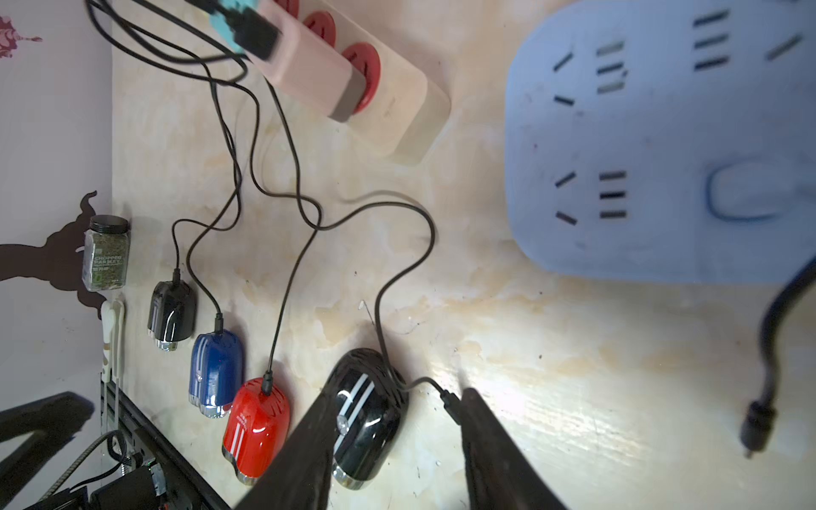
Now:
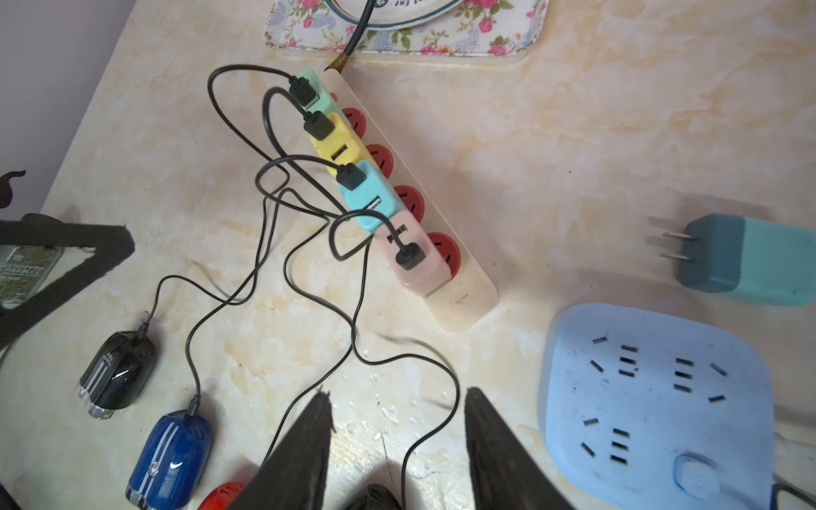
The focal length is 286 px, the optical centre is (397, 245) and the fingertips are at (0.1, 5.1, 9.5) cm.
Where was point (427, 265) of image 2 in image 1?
[290, 45]
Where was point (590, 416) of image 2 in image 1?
[563, 172]
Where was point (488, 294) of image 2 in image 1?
[416, 87]
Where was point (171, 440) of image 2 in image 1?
[204, 353]
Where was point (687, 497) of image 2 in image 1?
[732, 224]
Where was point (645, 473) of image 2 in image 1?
[657, 217]
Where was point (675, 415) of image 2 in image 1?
[700, 110]
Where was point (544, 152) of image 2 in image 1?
out of view
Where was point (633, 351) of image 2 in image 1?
[617, 49]
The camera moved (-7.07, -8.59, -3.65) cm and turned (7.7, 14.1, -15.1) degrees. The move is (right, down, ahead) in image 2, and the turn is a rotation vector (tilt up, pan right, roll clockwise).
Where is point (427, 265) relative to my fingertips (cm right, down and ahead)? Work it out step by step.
Match in image 1: (290, 45)
Lens distortion: small
Corrected for the turn = (290, 45) rotated by (-7.7, -14.1, 15.1) degrees = (270, 51)
Disparity in y = 51 - 265 = -214 px
Pixels from centre = 51 - 245 = -194 px
Depth = (focal length · move down - pixels from centre · move ahead) / disparity = (286 · (-8.59) - (-194) · (-3.65)) / (-214) = (-2456.74 - 708.1) / (-214) = -3164.84 / (-214) = 14.8 cm
Right of the camera = (x - centre x) · depth / focal length = (427 - 397) · 14.8 / 286 = 1.6 cm
Down from the camera = (y - centre y) · depth / focal length = (265 - 245) · 14.8 / 286 = 1.0 cm
From the fingertips = (right, down, depth) - fingertips = (1.6, 1.0, 14.8) - (0.1, 5.1, 9.5) = (1.5, -4.1, 5.3) cm
If I closed now, would that point be between the fingertips? no
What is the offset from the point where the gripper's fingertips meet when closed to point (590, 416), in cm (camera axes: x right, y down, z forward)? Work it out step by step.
Match in image 1: (563, 172)
Lens distortion: small, but non-square pixels can throw off triangulation
Depth by eye ≈ 16.0 cm
Right of the camera ≈ 10.8 cm
Down from the camera ≈ 8.9 cm
From the fingertips = (right, down, depth) - fingertips = (10.8, 8.9, 16.0) - (0.1, 5.1, 9.5) = (10.7, 3.8, 6.5) cm
If I closed now, would that point be between the fingertips? no
